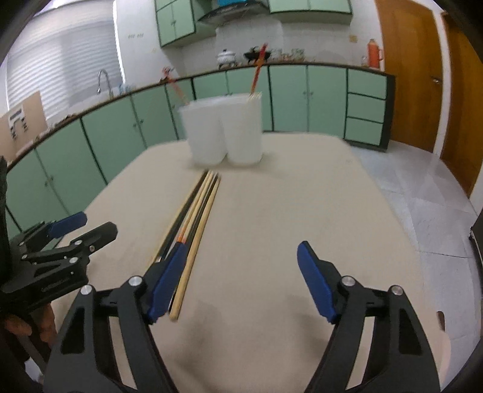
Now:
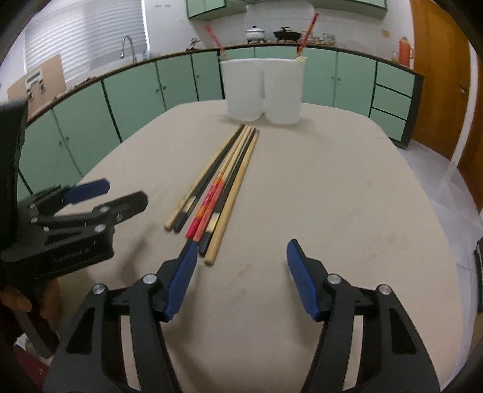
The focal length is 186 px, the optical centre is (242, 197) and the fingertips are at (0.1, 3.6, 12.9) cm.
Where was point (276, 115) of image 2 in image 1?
[238, 156]
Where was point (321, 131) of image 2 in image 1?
[285, 165]
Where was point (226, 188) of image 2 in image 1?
[187, 246]
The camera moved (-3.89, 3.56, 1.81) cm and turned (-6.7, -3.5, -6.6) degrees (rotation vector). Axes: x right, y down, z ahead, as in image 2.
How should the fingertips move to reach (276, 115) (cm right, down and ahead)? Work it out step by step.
Same point in image 1: (238, 156)
Lens distortion: too large to triangulate
Depth by eye ≈ 31.2 cm
Right of the camera ≈ 6.3 cm
Down from the camera ≈ -15.1 cm
From the fingertips = (right, down, depth) - fingertips = (6.3, -15.1, 31.2) - (0.1, 3.6, 12.9) = (6.2, -18.7, 18.3) cm
Between the fingers? no
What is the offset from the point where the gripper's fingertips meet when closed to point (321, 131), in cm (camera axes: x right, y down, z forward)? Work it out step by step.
Same point in image 1: (285, 165)
Lens distortion: too large to triangulate
Depth by eye ≈ 29.4 cm
Right of the camera ≈ 14.0 cm
Down from the camera ≈ -11.7 cm
From the fingertips = (right, down, depth) - fingertips = (14.0, -11.7, 29.4) - (0.1, 3.6, 12.9) = (13.9, -15.3, 16.5) cm
Between the fingers? no
